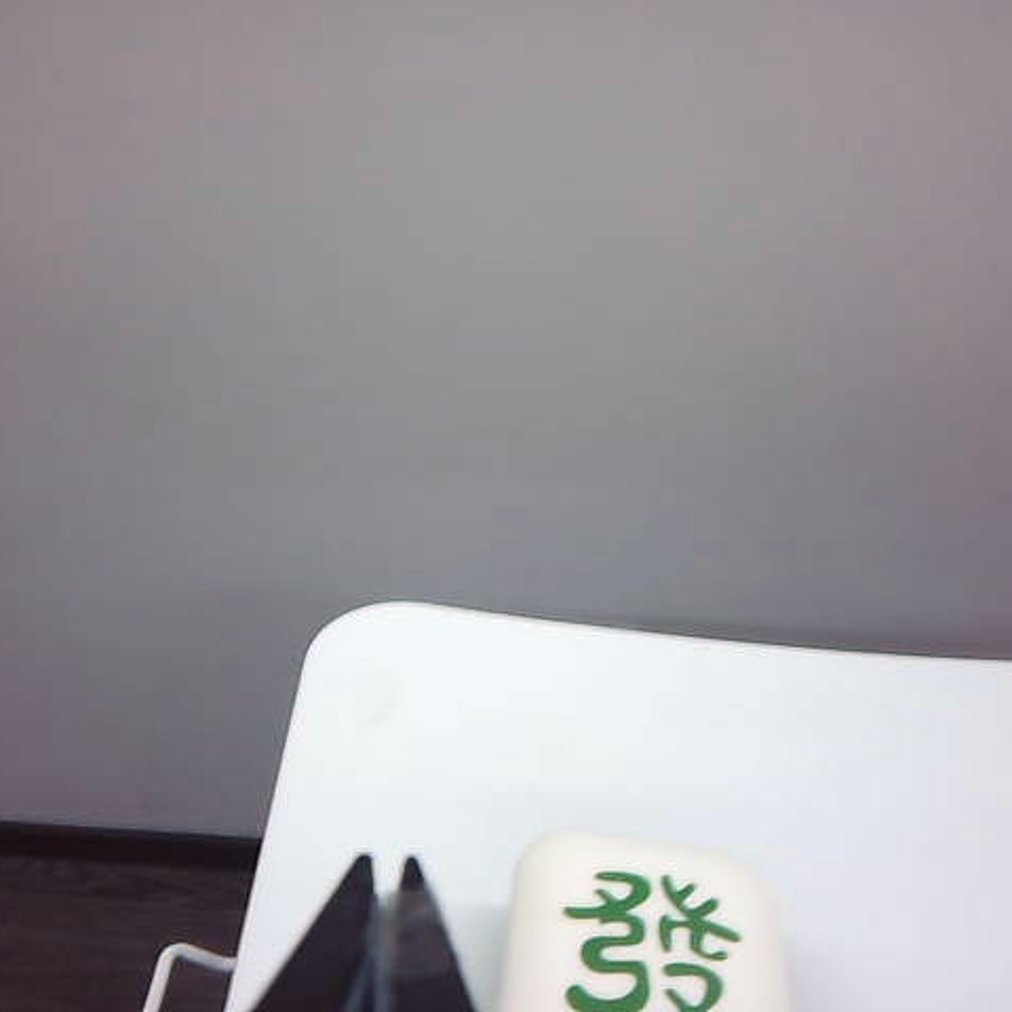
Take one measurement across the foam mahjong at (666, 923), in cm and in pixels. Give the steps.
Actual size ≈ 8.2 cm
Opposite edges: (509, 923), (776, 923)
Apparent size = 776 - 509 = 267 px
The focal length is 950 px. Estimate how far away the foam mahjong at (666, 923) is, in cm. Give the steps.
Distance from the camera = focal length · actual size / apparent size = 950 · 8.2 / 267 = 29.2 cm
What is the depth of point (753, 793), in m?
0.420
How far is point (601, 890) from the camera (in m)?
0.291
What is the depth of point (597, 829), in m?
0.398
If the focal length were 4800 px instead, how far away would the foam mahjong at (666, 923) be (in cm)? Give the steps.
Distance from the camera = focal length · actual size / apparent size = 4800 · 8.2 / 267 = 147.4 cm
